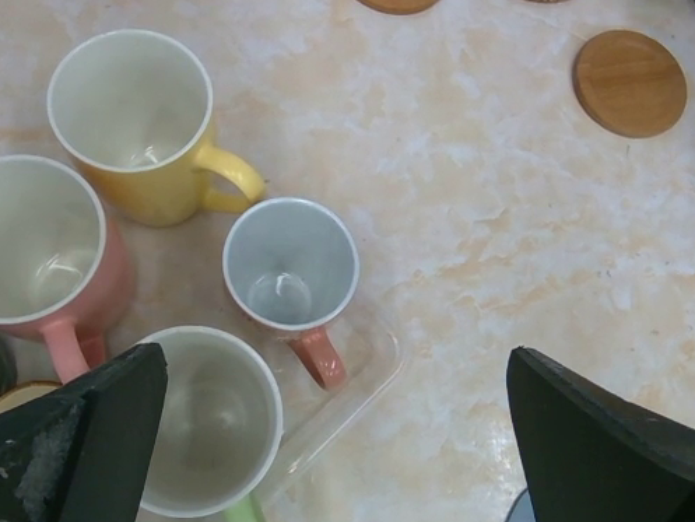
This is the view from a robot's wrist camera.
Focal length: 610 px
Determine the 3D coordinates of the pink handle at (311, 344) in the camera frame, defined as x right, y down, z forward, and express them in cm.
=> (-1.0, 3.0, 30.9)
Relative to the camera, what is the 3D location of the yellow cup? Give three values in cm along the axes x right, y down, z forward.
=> (-11.7, -11.0, 35.0)
